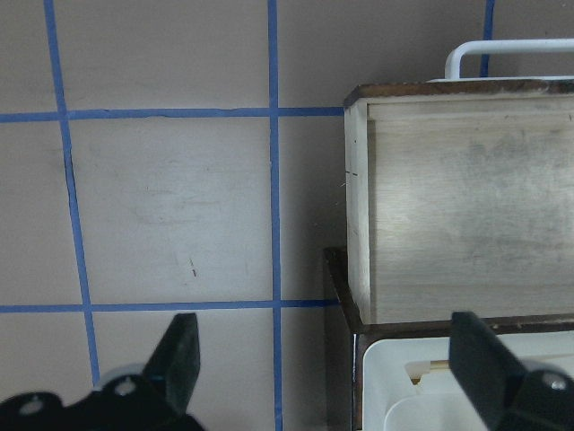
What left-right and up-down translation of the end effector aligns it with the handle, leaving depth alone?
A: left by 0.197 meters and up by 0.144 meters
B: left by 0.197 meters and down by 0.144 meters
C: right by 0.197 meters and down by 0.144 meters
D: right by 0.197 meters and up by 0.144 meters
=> D
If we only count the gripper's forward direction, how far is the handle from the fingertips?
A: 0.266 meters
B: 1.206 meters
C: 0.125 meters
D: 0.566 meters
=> A
